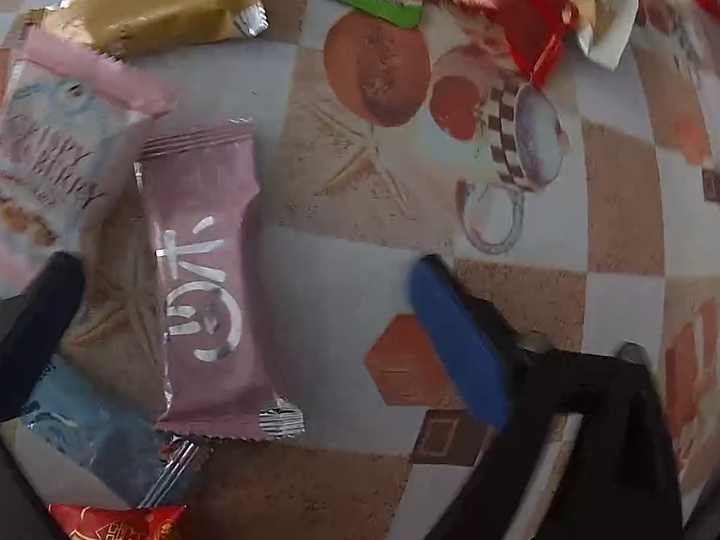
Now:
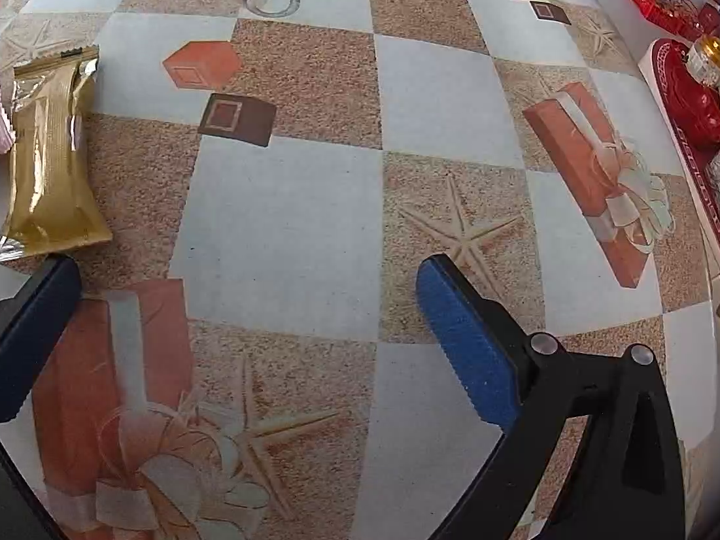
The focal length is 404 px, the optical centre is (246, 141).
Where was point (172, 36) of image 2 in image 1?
[373, 300]
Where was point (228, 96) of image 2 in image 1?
[444, 412]
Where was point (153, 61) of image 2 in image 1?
[351, 355]
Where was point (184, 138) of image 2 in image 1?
[393, 471]
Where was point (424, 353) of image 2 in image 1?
out of view
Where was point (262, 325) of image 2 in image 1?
out of view
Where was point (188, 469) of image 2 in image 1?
out of view
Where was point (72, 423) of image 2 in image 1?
out of view
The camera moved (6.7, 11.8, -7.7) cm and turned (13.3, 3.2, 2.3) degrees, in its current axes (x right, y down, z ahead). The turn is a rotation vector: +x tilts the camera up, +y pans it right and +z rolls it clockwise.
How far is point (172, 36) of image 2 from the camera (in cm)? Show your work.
Match in image 1: (373, 300)
Lens distortion: too large to triangulate
Depth by eye: about 17.5 cm
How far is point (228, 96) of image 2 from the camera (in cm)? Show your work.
Match in image 1: (444, 412)
Lens distortion: too large to triangulate
Depth by eye: about 15.3 cm
